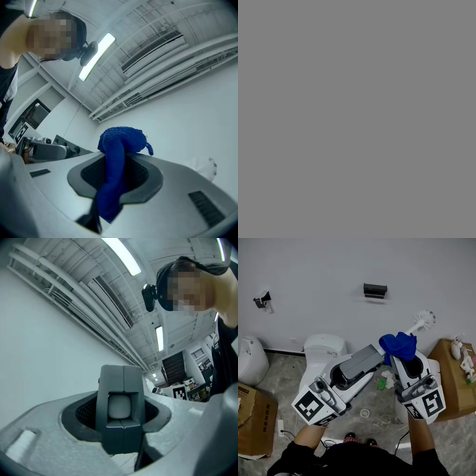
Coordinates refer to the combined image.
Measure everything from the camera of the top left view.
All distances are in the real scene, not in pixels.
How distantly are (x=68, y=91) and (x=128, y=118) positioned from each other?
2.191 meters

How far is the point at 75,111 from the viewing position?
213.9 cm

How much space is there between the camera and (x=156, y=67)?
2.911 feet

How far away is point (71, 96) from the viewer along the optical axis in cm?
217.3

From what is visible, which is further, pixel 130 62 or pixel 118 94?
pixel 118 94

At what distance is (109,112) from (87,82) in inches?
48.79

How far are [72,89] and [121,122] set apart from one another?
79.92 inches

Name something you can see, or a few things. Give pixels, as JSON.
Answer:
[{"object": "cloth", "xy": [116, 158]}]

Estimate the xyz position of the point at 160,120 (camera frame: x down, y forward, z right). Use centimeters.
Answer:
(2.6, 94.9, 60.5)

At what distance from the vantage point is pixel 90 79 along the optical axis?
67.71 inches

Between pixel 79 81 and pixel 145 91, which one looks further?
pixel 79 81

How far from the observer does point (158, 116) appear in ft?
3.320

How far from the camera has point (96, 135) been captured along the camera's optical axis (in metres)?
2.218

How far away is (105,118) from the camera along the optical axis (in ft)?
7.532

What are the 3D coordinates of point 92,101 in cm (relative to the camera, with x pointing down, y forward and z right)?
(-62.0, 236.3, -95.2)

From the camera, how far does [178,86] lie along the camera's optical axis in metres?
1.022

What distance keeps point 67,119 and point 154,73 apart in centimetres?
252.9

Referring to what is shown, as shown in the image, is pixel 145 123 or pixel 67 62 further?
pixel 67 62
